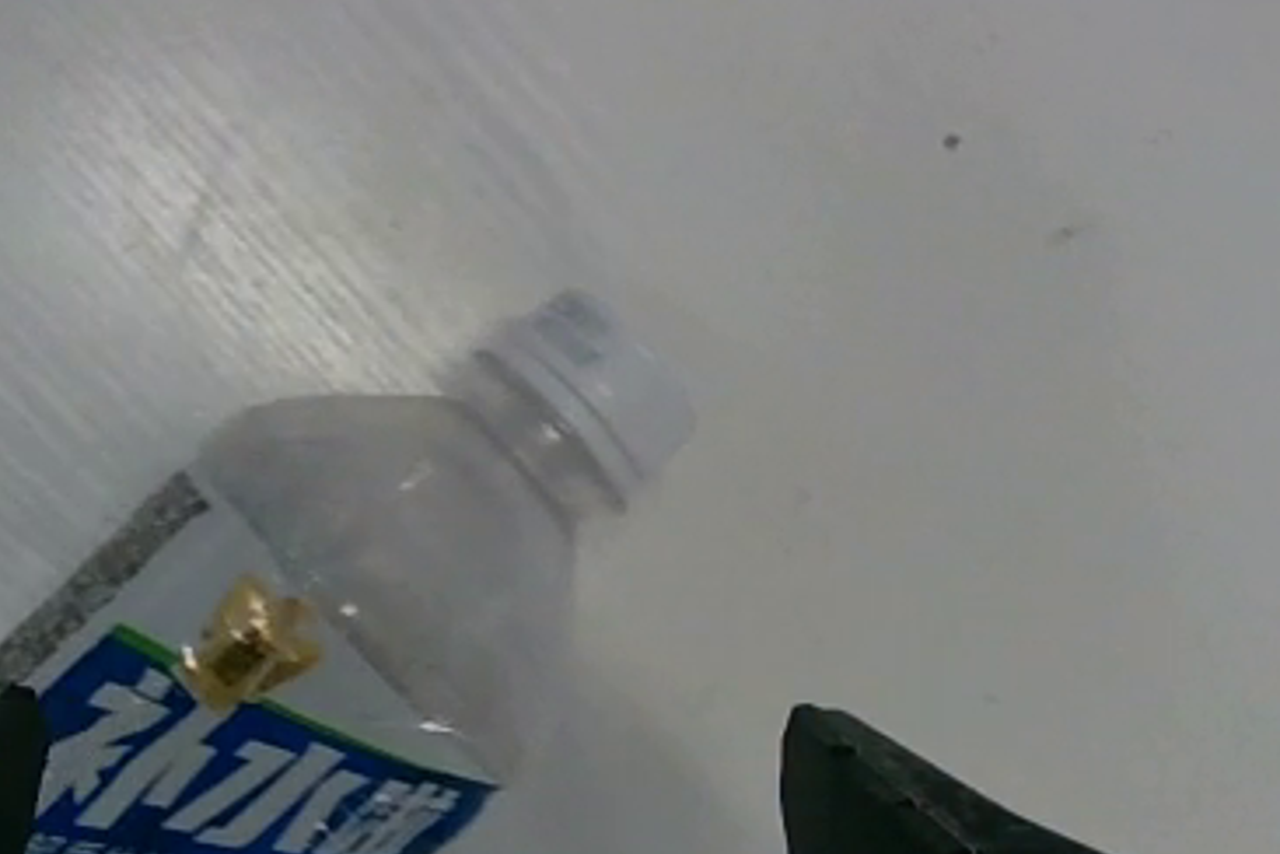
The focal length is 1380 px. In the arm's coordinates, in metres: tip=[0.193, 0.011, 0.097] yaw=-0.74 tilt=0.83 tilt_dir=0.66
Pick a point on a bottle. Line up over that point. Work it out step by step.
Bottle: pixel (299, 670)
Spot straight below the gripper: (375, 693)
Error right in the image ≈ -0.010 m
Error up in the image ≈ 0.003 m
Image right, in the arm's axes = (cos(yaw), sin(yaw)) = (cos(-0.74), sin(-0.74)) = (0.738, -0.674)
Image up, in the arm's axes = (-sin(yaw), cos(yaw)) = (0.674, 0.738)
Move = error right · image right + error up · image up = -0.010 · (0.738, -0.674) + 0.003 · (0.674, 0.738) = (-0.005, 0.009) m
Goal = tip + move = (0.193, 0.011) + (-0.005, 0.009) = (0.188, 0.020) m
Distance to move = √((-0.005)² + 0.009²) = 0.010 m
Lined up already (within 0.02 m)? 0.010 < 0.02, so yes
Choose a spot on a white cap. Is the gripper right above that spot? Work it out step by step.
White cap: pixel (624, 407)
Spot straight below the gripper: (375, 693)
Error right in the image ≈ 0.046 m
Error up in the image ≈ 0.039 m
Image right, in the arm's axes = (cos(yaw), sin(yaw)) = (cos(-0.74), sin(-0.74)) = (0.738, -0.674)
Image up, in the arm's axes = (-sin(yaw), cos(yaw)) = (0.674, 0.738)
Move = error right · image right + error up · image up = 0.046 · (0.738, -0.674) + 0.039 · (0.674, 0.738) = (0.060, -0.002) m
Goal = tip + move = (0.193, 0.011) + (0.060, -0.002) = (0.253, 0.009) m
Distance to move = √(0.060² + (-0.002)²) = 0.060 m
Lined up (within 0.02 m)? 0.060 ≥ 0.02, so no
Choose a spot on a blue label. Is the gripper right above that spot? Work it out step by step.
Blue label: pixel (183, 806)
Spot straight below the gripper: (375, 693)
Error right in the image ≈ -0.024 m
Error up in the image ≈ -0.014 m
Image right, in the arm's axes = (cos(yaw), sin(yaw)) = (cos(-0.74), sin(-0.74)) = (0.738, -0.674)
Image up, in the arm's axes = (-sin(yaw), cos(yaw)) = (0.674, 0.738)
Move = error right · image right + error up · image up = -0.024 · (0.738, -0.674) + (-0.014) · (0.674, 0.738) = (-0.027, 0.006) m
Goal = tip + move = (0.193, 0.011) + (-0.027, 0.006) = (0.166, 0.017) m
Distance to move = √((-0.027)² + 0.006²) = 0.028 m
Lined up (within 0.02 m)? 0.028 ≥ 0.02, so no
